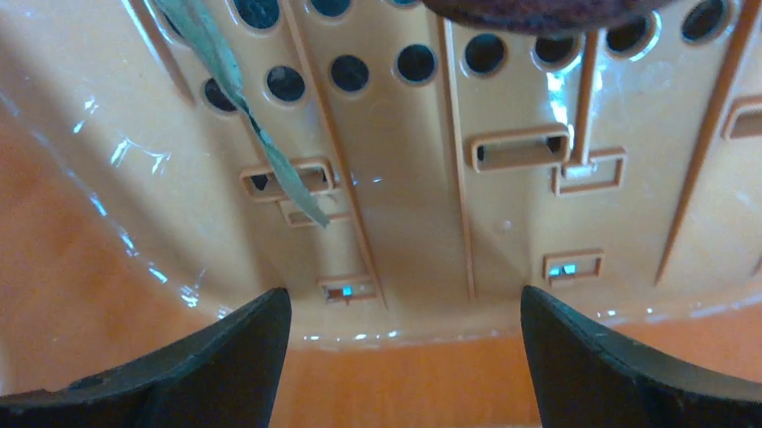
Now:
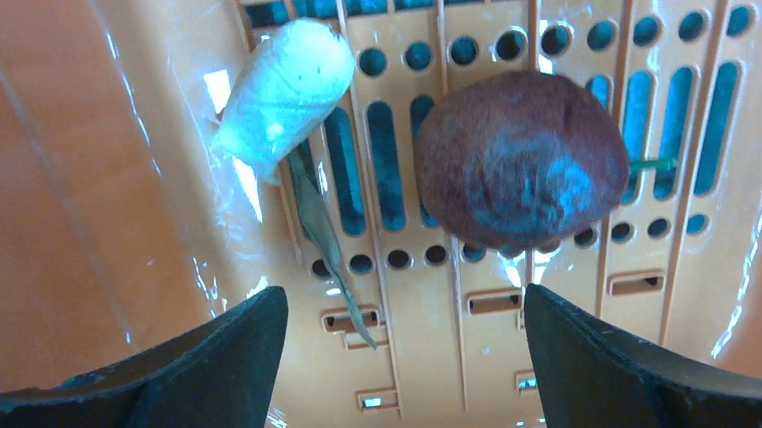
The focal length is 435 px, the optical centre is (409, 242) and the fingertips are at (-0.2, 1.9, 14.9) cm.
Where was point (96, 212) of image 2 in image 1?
out of view
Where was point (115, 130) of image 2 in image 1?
out of view
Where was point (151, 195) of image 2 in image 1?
out of view
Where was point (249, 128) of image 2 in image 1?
out of view
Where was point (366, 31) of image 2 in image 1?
out of view
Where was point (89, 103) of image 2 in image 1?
out of view
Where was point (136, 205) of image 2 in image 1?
out of view
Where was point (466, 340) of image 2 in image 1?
[472, 210]
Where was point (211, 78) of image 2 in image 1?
out of view
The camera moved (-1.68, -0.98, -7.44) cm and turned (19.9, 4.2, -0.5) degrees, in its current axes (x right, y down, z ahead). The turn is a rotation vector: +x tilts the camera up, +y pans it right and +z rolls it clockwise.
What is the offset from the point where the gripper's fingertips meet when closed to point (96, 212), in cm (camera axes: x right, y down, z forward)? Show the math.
Match in image 1: out of view, so can't triangulate
Estimated depth ≈ 13.2 cm
Right of the camera = (x − centre x) × depth / focal length = (96 − 409) × 13.2 / 435 = -9.5 cm
Down from the camera = (y − centre y) × depth / focal length = (212 − 242) × 13.2 / 435 = -0.9 cm
Offset = (right, down, depth) − fingertips = (-9.5, -0.9, 13.2) − (-0.2, 1.9, 14.9) = (-9.3, -2.8, -1.7) cm
Between the fingers? no
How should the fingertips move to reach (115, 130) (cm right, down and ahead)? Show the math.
Match in image 1: out of view, so can't triangulate
Estimated depth ≈ 13.9 cm
Right of the camera = (x − centre x) × depth / focal length = (115 − 409) × 13.9 / 435 = -9.4 cm
Down from the camera = (y − centre y) × depth / focal length = (130 − 242) × 13.9 / 435 = -3.6 cm
Offset = (right, down, depth) − fingertips = (-9.4, -3.6, 13.9) − (-0.2, 1.9, 14.9) = (-9.2, -5.5, -1.0) cm
Between the fingers? no
